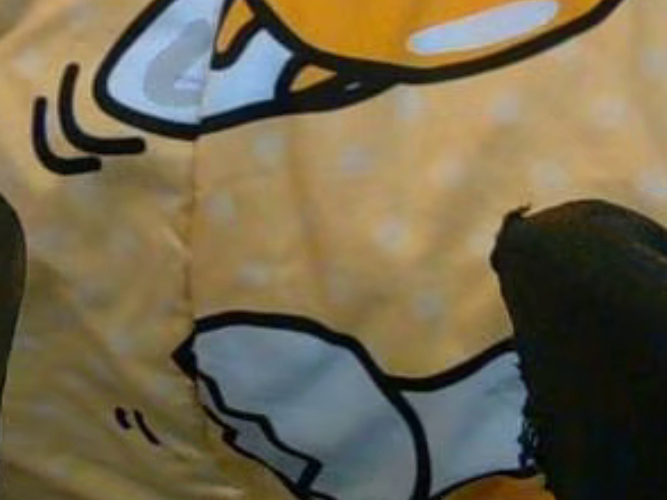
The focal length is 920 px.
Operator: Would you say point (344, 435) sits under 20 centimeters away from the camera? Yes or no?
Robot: no
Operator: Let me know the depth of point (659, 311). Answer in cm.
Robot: around 8.2 centimeters
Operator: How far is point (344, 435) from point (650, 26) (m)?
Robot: around 0.171 meters
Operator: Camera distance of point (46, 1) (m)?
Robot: around 0.314 meters
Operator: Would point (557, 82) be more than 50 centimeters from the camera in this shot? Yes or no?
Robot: no
